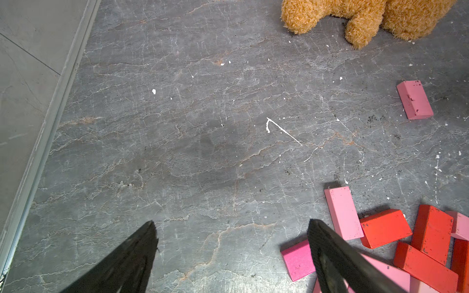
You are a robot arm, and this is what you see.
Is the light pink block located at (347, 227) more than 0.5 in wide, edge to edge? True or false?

True

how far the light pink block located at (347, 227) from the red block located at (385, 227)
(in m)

0.048 m

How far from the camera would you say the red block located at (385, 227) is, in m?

0.209 m

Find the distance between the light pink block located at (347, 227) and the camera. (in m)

0.208 m

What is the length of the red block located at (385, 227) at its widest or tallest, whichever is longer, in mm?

59 mm

